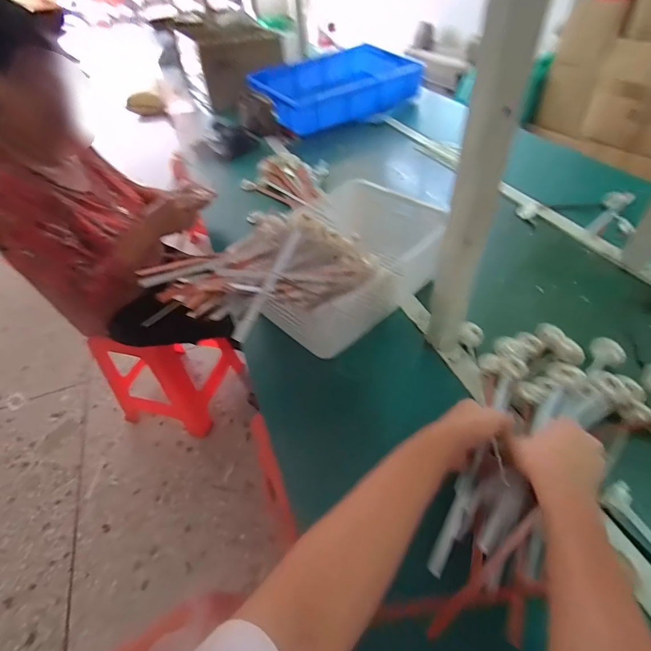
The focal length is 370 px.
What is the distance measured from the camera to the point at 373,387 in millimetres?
664

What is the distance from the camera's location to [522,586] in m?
0.37

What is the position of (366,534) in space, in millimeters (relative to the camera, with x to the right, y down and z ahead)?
(35, 181, 323)

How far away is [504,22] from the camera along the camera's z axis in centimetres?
33.4

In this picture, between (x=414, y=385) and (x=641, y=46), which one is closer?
(x=414, y=385)

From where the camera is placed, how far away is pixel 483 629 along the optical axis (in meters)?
0.37

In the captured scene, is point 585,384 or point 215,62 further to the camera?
point 215,62

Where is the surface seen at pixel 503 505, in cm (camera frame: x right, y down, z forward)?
(18.1, 18.4, 38.0)

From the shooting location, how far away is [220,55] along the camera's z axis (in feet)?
5.66

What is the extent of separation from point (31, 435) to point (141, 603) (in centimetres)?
85.7

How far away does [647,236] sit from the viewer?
2.331ft

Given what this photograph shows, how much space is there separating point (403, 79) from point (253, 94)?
0.61 m

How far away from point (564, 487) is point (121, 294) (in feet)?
2.90

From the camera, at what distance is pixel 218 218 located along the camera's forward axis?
128.5 cm

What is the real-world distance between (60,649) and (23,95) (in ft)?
4.49

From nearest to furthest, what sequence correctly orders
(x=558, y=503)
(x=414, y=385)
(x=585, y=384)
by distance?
(x=558, y=503) < (x=585, y=384) < (x=414, y=385)

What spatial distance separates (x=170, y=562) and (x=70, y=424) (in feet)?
2.42

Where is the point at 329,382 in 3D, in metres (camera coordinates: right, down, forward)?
(0.008, 0.102, 0.669)

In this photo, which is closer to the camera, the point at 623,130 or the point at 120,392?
the point at 120,392

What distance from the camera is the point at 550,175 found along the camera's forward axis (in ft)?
2.89

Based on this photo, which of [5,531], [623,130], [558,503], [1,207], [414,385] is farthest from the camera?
[623,130]

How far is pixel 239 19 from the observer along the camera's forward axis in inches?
78.14

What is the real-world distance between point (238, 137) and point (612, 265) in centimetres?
115.3
